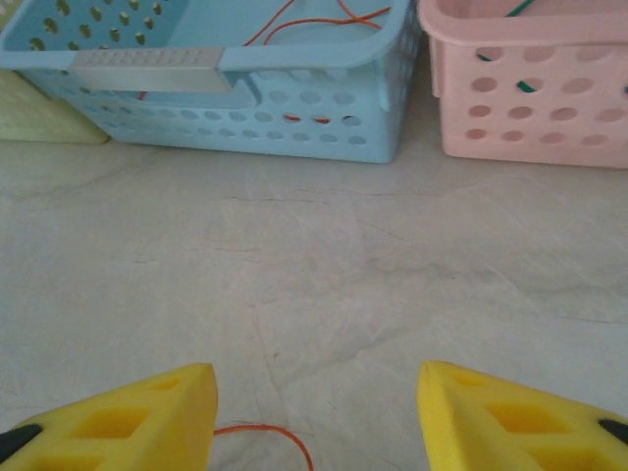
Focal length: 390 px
Q: Which has the larger distance to the camera, pixel (458, 105) or pixel (135, 163)?
A: pixel (135, 163)
Q: What distance separates pixel (601, 336) from the camera? (in cm) Round it.
A: 15 centimetres
Q: What's the distance to pixel (322, 78) from the camera position? (in cm) Round it.
A: 15 centimetres
Q: Depth check: is pixel (602, 404) in front of pixel (402, 118) from the camera's point of view? Write 1 for yes and 0 for no.
A: 1
Q: Along the viewing direction, how far away is pixel (167, 119)? (in cm) Round it.
A: 21 centimetres
